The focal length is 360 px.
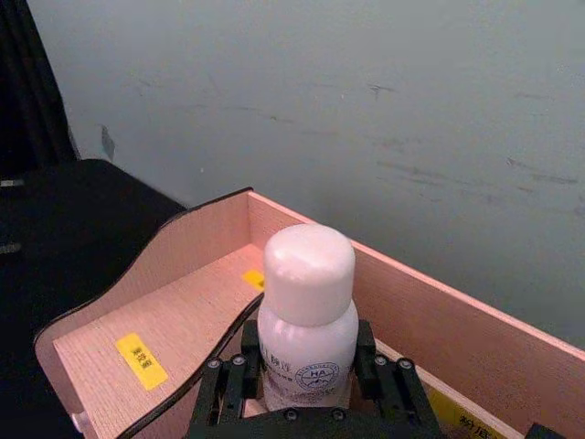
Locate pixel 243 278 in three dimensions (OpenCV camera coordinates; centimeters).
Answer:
(-3.9, 4.9, 29.8)

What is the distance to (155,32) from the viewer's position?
465 millimetres

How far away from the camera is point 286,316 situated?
131 millimetres

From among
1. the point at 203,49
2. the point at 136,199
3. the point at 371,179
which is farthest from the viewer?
the point at 136,199

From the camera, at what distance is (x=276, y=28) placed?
33.1 centimetres

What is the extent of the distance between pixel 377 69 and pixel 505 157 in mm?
115

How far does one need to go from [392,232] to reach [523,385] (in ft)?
0.540

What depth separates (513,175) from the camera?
24.3cm

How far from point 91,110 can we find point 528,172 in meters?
0.767

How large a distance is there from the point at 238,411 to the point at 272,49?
320 millimetres

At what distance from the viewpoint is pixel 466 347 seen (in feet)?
0.677

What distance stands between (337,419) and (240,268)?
21.7 centimetres

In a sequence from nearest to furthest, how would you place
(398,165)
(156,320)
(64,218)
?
(156,320)
(398,165)
(64,218)

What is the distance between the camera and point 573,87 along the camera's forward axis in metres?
0.204

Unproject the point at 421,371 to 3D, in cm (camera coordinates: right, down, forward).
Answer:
(6.3, 7.2, 17.0)

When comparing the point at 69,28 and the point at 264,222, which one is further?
the point at 69,28

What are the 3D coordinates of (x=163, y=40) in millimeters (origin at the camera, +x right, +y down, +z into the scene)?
(-164, -231, 461)

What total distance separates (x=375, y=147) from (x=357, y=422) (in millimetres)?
246

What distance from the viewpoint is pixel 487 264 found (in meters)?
0.280

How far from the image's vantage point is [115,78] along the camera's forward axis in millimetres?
596

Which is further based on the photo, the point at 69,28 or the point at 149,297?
the point at 69,28

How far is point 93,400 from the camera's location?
204 mm

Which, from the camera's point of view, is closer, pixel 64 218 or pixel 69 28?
pixel 64 218
